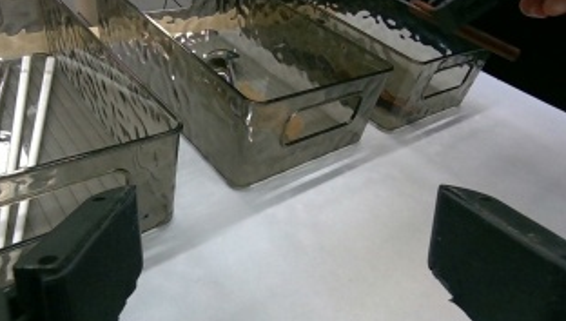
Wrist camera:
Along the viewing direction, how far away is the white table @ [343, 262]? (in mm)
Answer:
Approximately 263 mm.
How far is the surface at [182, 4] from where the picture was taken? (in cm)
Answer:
Maybe 46.0 cm.
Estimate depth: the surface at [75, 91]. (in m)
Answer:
Estimated at 0.340 m.
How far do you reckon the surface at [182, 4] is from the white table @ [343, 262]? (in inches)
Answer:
14.0 in or so.
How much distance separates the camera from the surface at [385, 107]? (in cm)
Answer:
I'd say 39.3 cm.
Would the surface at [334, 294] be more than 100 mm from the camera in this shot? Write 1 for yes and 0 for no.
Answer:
1
